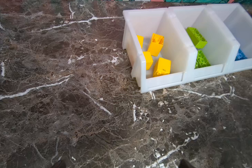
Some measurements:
**Does the bins located at (x=165, y=80) appear on the right-hand side relative to the gripper? Answer yes or no.**
yes

**Distance of the bins located at (x=165, y=80) from the lens?**
about 263 mm

